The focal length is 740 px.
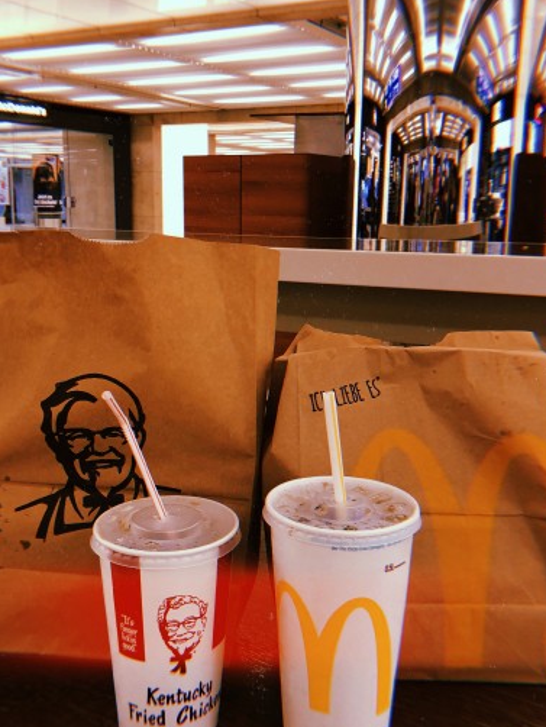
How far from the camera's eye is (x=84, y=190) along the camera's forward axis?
43.9 ft

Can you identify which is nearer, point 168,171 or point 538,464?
point 538,464

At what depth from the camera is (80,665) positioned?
0.48 metres

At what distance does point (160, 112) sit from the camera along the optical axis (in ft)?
43.1

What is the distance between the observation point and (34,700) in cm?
45

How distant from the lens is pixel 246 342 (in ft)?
1.62

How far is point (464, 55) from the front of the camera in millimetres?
3596

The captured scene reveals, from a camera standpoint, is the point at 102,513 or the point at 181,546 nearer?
the point at 181,546

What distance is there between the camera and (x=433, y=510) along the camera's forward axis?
1.58 feet

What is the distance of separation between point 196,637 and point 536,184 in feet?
11.5

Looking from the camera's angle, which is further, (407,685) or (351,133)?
(351,133)

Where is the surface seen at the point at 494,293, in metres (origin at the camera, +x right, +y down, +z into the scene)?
(0.47, -0.15, 1.59)

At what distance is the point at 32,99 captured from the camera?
462 inches

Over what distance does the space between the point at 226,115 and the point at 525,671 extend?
13161mm

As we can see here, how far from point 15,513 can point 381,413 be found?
0.26 m

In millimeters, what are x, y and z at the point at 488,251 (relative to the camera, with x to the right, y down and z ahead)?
(540, -281, 1878)

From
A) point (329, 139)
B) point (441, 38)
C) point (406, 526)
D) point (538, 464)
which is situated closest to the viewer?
point (406, 526)

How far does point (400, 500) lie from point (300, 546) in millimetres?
80

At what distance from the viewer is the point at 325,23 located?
6791 millimetres

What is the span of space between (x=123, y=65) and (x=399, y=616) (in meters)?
9.78

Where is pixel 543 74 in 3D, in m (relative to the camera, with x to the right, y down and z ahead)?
(1.37, -1.47, 3.82)

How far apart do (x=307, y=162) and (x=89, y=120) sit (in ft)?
35.0

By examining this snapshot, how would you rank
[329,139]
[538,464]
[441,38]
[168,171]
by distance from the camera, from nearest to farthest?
[538,464], [441,38], [329,139], [168,171]
